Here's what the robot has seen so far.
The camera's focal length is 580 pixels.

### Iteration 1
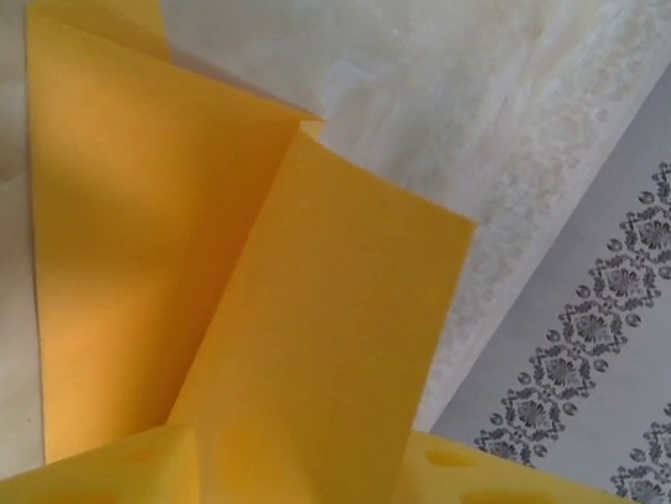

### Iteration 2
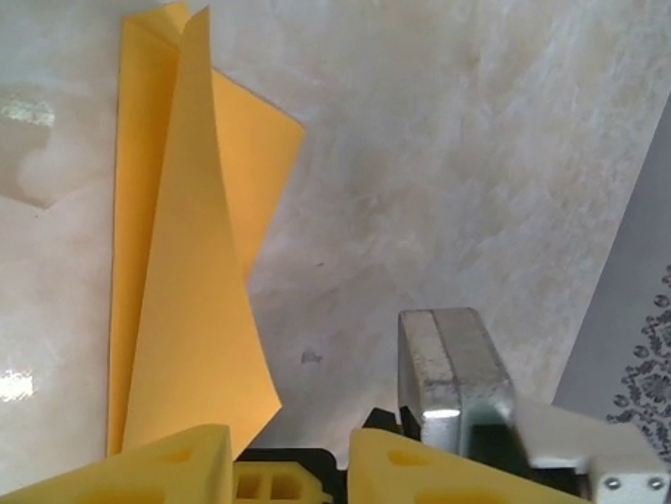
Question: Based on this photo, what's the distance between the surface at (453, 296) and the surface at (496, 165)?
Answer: 78 millimeters.

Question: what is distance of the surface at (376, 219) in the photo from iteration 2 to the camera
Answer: 255 millimeters.

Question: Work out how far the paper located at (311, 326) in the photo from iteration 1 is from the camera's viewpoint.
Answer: 94 millimeters.

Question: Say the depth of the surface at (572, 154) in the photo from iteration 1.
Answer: 419 millimeters.

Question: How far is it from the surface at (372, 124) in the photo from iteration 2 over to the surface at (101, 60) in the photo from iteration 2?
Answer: 118 millimeters.

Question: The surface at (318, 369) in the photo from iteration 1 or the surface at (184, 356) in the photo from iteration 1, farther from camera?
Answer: The surface at (184, 356) in the photo from iteration 1.

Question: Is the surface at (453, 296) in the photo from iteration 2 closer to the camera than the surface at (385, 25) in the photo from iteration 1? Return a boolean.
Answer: False

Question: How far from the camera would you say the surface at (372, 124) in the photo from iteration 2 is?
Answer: 231 millimeters.

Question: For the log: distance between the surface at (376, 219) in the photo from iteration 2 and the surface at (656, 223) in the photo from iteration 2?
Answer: 525 millimeters.

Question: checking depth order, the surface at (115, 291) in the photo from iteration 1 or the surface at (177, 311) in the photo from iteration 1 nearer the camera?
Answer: The surface at (115, 291) in the photo from iteration 1.

